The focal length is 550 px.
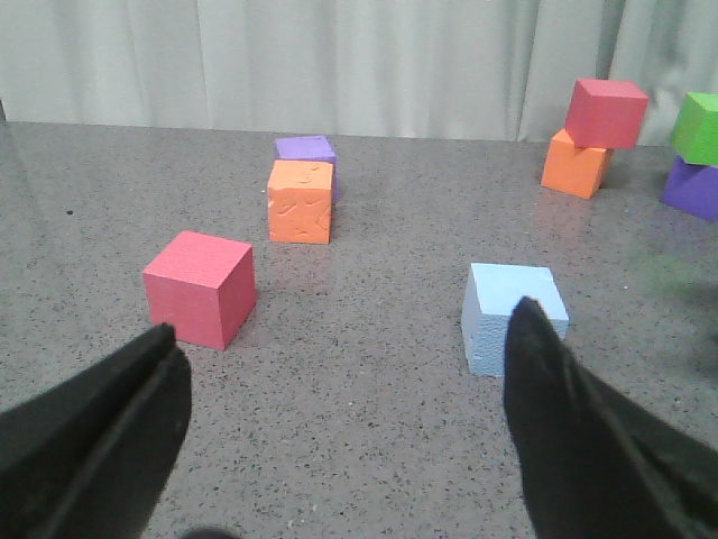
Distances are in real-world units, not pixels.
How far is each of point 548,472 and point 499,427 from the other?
0.977 feet

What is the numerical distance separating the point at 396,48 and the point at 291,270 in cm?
37.4

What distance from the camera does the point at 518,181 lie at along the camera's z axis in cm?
68.6

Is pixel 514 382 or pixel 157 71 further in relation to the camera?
pixel 157 71

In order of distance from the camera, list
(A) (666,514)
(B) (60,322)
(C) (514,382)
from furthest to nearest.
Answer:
(B) (60,322) → (C) (514,382) → (A) (666,514)

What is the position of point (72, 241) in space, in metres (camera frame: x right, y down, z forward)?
(-0.280, -0.003, 0.541)

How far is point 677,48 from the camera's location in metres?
0.735

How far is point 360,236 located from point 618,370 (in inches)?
10.44

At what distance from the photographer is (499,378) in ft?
1.335

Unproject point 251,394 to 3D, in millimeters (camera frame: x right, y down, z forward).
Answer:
(-76, 105, 387)

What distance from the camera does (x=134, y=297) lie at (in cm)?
47.3

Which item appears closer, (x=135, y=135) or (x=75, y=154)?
(x=75, y=154)

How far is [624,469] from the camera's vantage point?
0.240ft

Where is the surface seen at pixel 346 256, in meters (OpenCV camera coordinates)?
(-0.013, 0.012, 0.535)

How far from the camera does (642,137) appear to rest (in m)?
0.799

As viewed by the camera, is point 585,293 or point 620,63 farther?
point 620,63

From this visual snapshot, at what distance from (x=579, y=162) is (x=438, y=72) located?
230mm

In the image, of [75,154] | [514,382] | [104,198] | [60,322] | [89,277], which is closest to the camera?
[514,382]

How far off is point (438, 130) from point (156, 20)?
1.320ft

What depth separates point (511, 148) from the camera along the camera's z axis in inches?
30.43

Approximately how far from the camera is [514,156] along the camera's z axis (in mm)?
748

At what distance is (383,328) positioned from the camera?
0.450 meters

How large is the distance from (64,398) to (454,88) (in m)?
0.742
